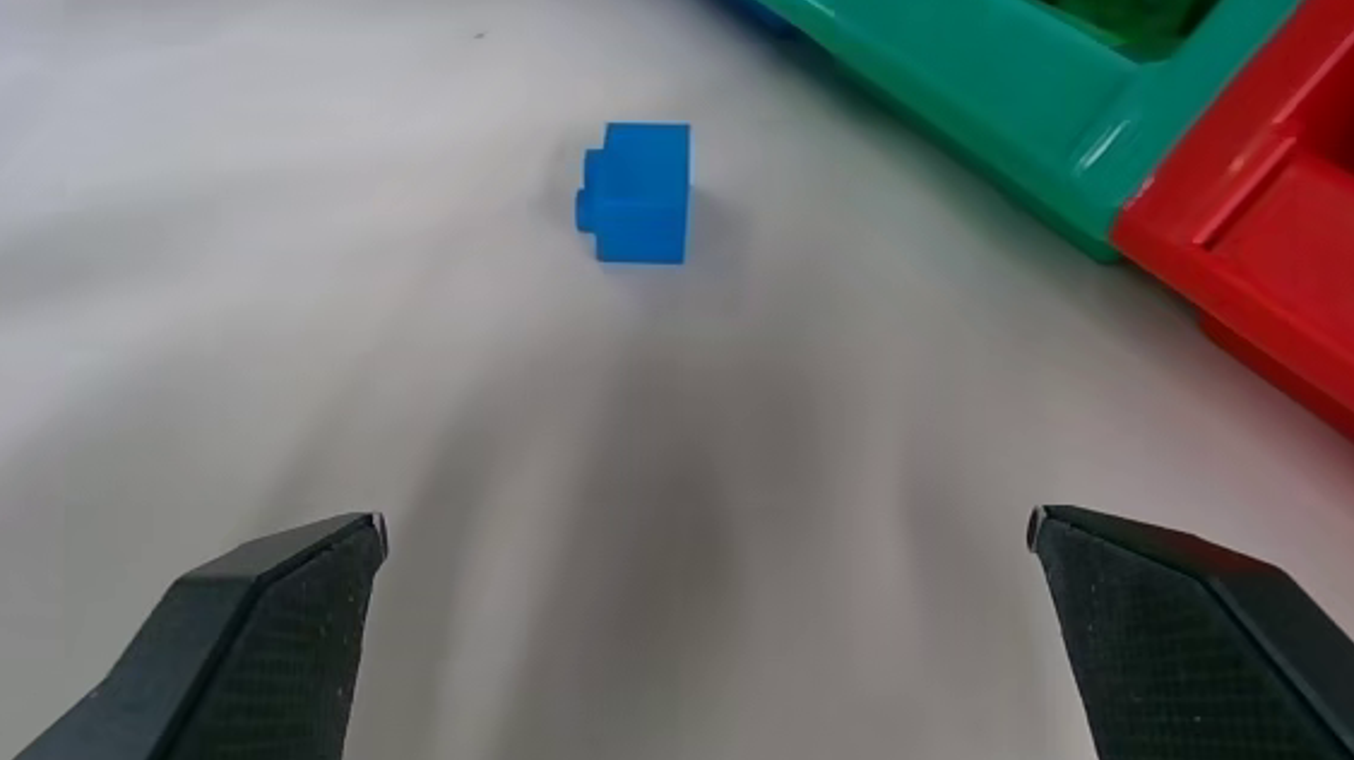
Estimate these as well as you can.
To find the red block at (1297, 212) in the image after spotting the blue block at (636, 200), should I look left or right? right
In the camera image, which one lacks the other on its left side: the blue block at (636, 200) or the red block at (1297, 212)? the blue block
